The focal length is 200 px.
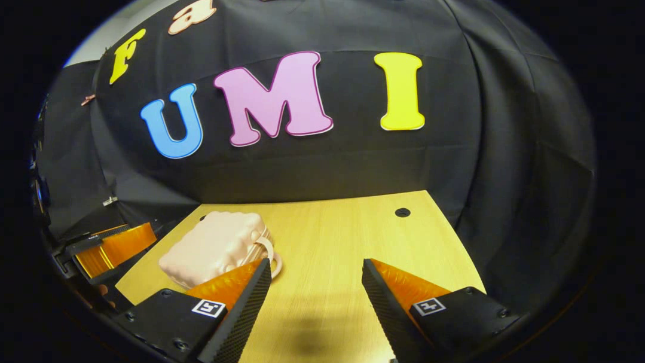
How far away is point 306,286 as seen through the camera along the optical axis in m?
0.407

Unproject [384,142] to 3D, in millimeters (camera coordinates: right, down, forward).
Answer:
(217, -152, 631)

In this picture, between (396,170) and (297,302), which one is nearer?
(297,302)

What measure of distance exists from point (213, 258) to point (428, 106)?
0.801 m

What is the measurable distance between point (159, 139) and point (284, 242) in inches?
27.76

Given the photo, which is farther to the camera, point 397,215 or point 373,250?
point 397,215

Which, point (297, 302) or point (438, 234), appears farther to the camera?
point (438, 234)

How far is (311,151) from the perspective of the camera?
0.655 meters

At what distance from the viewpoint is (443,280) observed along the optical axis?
33.5cm

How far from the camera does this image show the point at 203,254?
34.0cm

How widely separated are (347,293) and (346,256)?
138 mm

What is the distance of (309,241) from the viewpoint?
57.7 cm

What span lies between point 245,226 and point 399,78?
0.680 meters

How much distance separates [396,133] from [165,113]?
34.91 inches

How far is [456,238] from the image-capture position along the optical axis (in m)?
0.452

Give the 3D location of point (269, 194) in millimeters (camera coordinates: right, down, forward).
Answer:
(-218, 63, 777)

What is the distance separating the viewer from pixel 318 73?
1.663 ft

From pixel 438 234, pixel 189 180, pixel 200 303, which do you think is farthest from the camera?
pixel 189 180

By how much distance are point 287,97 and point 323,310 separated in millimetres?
665

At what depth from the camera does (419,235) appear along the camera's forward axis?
1.690 feet

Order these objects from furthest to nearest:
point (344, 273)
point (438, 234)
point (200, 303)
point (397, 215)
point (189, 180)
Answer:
1. point (189, 180)
2. point (397, 215)
3. point (438, 234)
4. point (344, 273)
5. point (200, 303)

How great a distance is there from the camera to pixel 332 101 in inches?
21.89

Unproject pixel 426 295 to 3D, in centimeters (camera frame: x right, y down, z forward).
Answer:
(6.2, 7.5, 8.2)
